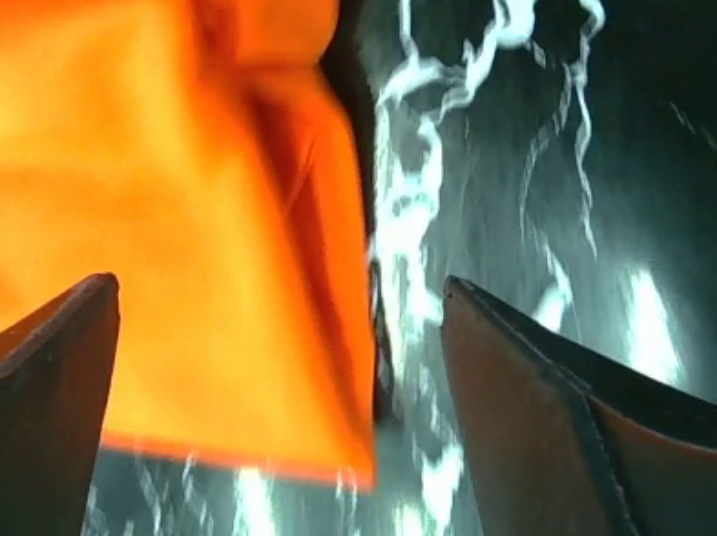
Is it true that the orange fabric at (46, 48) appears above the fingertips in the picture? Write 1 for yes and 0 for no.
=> 1.
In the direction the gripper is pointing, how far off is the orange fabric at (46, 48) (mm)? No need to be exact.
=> The orange fabric is 73 mm ahead.
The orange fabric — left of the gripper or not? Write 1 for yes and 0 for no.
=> 1
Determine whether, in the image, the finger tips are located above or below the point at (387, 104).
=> The finger tips appear below the point at (387, 104) in the image.
